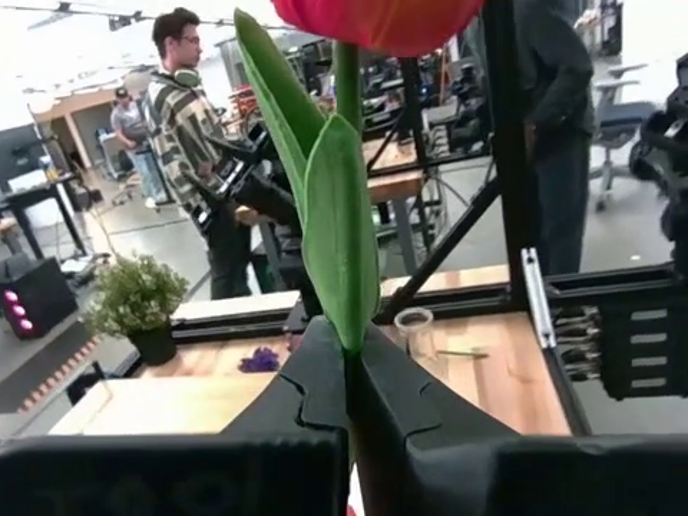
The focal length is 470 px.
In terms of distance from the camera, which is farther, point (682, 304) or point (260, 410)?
point (682, 304)

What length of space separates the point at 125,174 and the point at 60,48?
134.4 cm

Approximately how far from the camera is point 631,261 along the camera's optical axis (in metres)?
2.512

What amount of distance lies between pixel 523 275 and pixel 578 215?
123.4cm

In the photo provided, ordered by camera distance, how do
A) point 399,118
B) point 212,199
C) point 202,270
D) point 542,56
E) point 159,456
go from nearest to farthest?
point 159,456 < point 212,199 < point 542,56 < point 399,118 < point 202,270

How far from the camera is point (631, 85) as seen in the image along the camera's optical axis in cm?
309.1

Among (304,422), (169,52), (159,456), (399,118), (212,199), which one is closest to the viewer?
(159,456)

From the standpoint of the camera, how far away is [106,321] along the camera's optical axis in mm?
787

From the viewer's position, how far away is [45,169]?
12.748ft

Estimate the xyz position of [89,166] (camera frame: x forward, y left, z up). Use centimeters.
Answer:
(466.4, 268.3, 96.0)

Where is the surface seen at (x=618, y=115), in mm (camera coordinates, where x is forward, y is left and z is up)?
(3130, -1758, 919)

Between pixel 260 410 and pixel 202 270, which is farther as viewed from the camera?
pixel 202 270

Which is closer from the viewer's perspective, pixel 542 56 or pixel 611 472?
pixel 611 472

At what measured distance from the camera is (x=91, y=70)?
4462 millimetres

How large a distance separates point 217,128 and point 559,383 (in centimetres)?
183.7

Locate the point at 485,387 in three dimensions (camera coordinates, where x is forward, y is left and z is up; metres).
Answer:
(0.644, -0.189, -0.176)

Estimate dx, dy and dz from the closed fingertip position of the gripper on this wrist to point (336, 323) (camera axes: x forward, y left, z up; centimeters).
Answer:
(-1.5, 0.3, 0.7)

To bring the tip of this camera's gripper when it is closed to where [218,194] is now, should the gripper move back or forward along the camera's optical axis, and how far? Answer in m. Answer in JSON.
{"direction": "forward", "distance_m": 0.580}

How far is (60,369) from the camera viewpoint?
2725 millimetres

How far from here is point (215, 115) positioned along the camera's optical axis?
2070mm

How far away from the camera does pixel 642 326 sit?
0.755 metres

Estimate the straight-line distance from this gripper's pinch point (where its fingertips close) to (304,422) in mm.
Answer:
50

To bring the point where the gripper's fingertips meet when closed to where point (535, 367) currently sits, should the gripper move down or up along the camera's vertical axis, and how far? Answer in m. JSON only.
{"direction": "down", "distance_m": 0.132}

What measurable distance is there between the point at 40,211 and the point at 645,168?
15.381ft

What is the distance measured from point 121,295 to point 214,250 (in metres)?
1.526

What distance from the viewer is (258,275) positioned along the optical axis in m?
2.446

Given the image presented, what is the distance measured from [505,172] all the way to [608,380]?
0.401m
